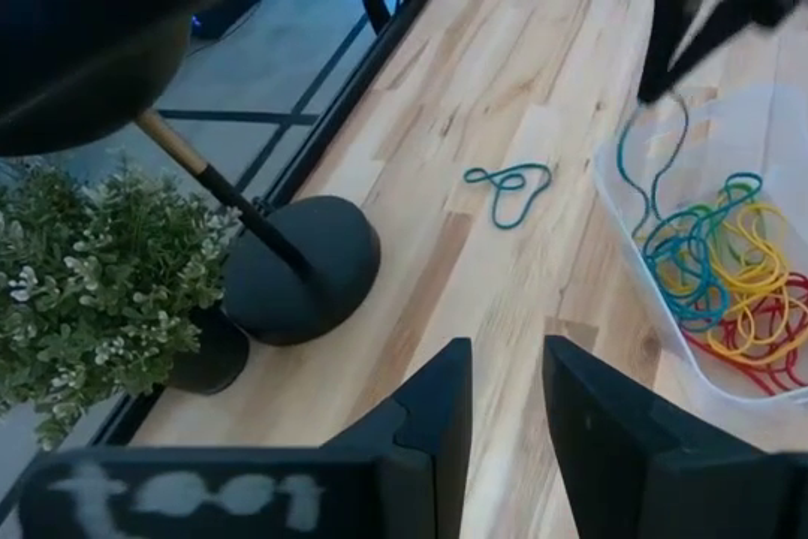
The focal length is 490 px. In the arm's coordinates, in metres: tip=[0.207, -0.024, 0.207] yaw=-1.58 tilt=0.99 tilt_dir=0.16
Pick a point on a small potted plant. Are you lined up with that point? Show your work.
Small potted plant: at (106, 322)
Going straight down, the gripper lands at: (577, 518)
Error right in the image ≈ -0.260 m
Error up in the image ≈ 0.097 m
Image right, in the arm's axes = (cos(yaw), sin(yaw)) = (cos(-1.58), sin(-1.58)) = (-0.009, -1.000)
Image up, in the arm's axes = (-sin(yaw), cos(yaw)) = (1.000, -0.009)
Move = error right · image right + error up · image up = -0.260 · (-0.009, -1.000) + 0.097 · (1.000, -0.009) = (0.099, 0.259) m
New position = tip + move = (0.207, -0.024) + (0.099, 0.259) = (0.306, 0.235) m
Length of the move = √(0.099² + 0.259²) = 0.277 m
Lined up (within 0.02 m)? 0.277 ≥ 0.02, so no
